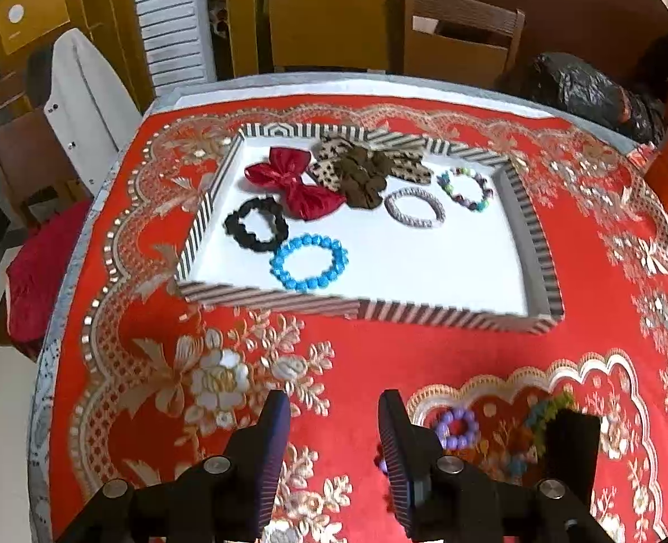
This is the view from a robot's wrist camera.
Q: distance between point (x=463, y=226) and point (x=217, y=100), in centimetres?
Approximately 42.2 cm.

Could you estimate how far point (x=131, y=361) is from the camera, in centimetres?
About 24.5 cm.

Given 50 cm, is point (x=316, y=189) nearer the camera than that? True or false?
True

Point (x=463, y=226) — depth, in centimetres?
Roughly 34.6 cm from the viewpoint.

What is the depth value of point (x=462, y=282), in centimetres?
I'd say 30.4 cm.

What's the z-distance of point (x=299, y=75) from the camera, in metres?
That's 0.550 m.

